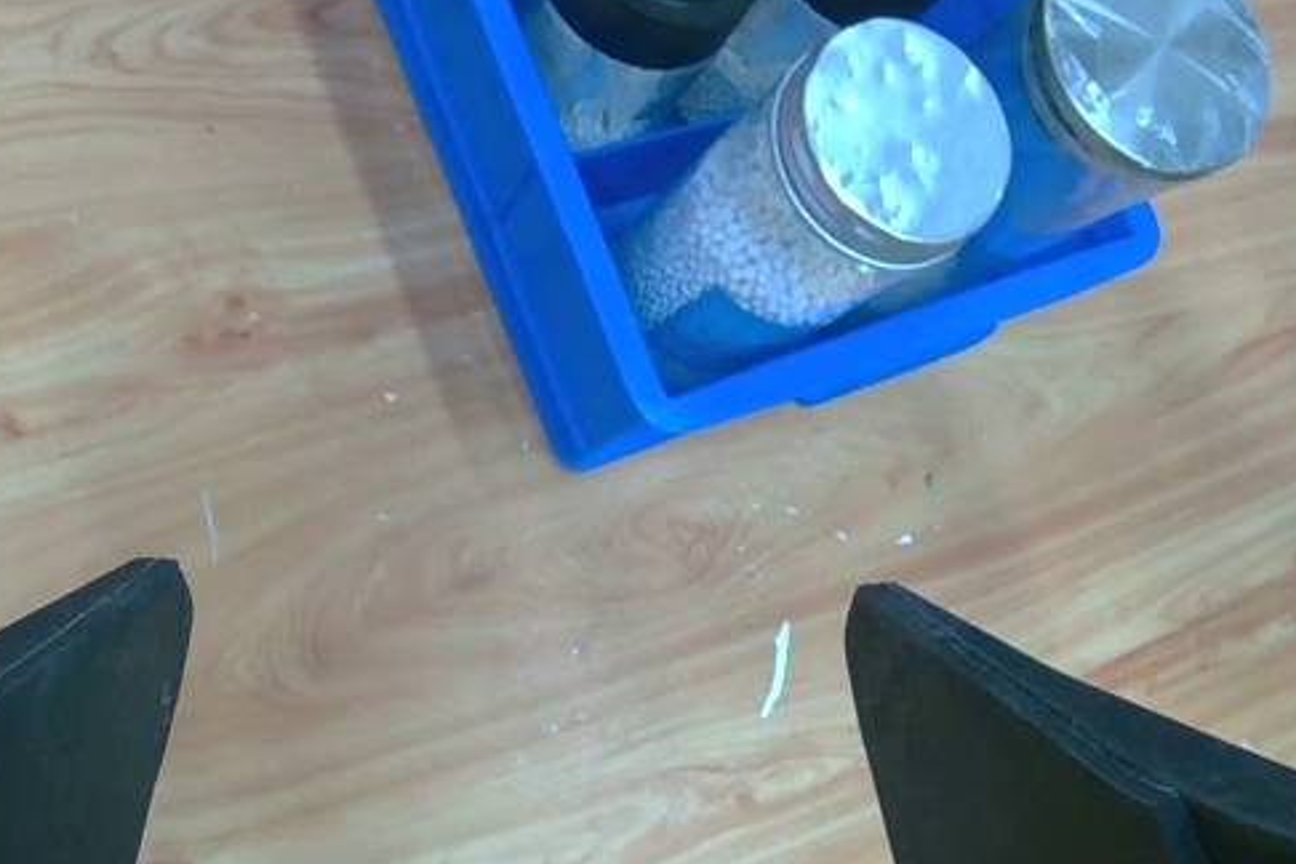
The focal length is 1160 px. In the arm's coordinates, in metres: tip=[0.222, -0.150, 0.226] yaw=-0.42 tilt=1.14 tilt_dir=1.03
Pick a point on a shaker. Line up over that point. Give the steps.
Shaker: at (846, 185)
Going straight down, the gripper lands at: (330, 681)
Gap right in the image ~ 0.092 m
Gap up in the image ~ 0.103 m
Image right, in the arm's axes = (cos(yaw), sin(yaw)) = (cos(-0.42), sin(-0.42)) = (0.913, -0.408)
Image up, in the arm's axes = (-sin(yaw), cos(yaw)) = (0.408, 0.913)
Move = gap right * image right + gap up * image up = 0.092 * (0.913, -0.408) + 0.103 * (0.408, 0.913) = (0.126, 0.057) m
Target = tip + move = (0.222, -0.150) + (0.126, 0.057) = (0.348, -0.093) m
Length of the move = sqrt(0.126**2 + 0.057**2) = 0.138 m
Lined up before the move (within 0.02 m)? 0.138 >= 0.02, so no
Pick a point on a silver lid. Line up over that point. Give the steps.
Silver lid: at (1150, 54)
Going straight down, the gripper lands at: (330, 681)
Gap right in the image ~ 0.177 m
Gap up in the image ~ 0.150 m
Image right, in the arm's axes = (cos(yaw), sin(yaw)) = (cos(-0.42), sin(-0.42)) = (0.913, -0.408)
Image up, in the arm's axes = (-sin(yaw), cos(yaw)) = (0.408, 0.913)
Move = gap right * image right + gap up * image up = 0.177 * (0.913, -0.408) + 0.150 * (0.408, 0.913) = (0.223, 0.065) m
Target = tip + move = (0.222, -0.150) + (0.223, 0.065) = (0.445, -0.085) m
Length of the move = sqrt(0.223**2 + 0.065**2) = 0.232 m
Lined up before the move (within 0.02 m)? 0.232 >= 0.02, so no
